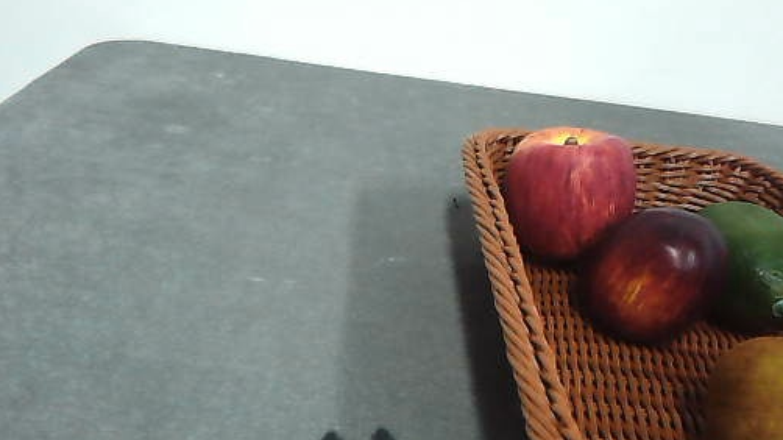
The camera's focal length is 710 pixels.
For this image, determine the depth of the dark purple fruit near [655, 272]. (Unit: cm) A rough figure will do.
Roughly 32 centimetres from the viewpoint.
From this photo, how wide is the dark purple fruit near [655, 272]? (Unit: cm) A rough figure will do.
My estimate is 7 centimetres.
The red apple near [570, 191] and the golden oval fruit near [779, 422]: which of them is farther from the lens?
I'd go with the red apple.
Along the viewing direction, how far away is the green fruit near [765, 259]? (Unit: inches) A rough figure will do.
It's roughly 13 inches from the lens.
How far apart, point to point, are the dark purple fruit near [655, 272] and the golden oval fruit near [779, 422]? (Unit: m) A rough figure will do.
Approximately 0.09 metres.
